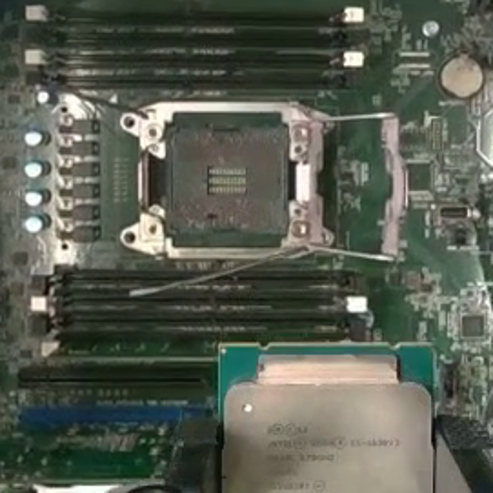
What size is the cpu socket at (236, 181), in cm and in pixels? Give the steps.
Actual size ≈ 8.6 cm
Edge pixels: (139, 181), (317, 181)
Size in the image = 317 - 139 = 178 px
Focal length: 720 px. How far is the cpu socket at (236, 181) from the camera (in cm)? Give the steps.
Distance from the camera = focal length × actual size / size in the image = 720 × 8.6 / 178 = 34.8 cm
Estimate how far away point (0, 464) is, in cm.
29.6
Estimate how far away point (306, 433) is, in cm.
14.8
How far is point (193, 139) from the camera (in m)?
0.350
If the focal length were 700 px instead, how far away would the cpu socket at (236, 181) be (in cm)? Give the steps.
Distance from the camera = focal length × actual size / size in the image = 700 × 8.6 / 178 = 33.8 cm
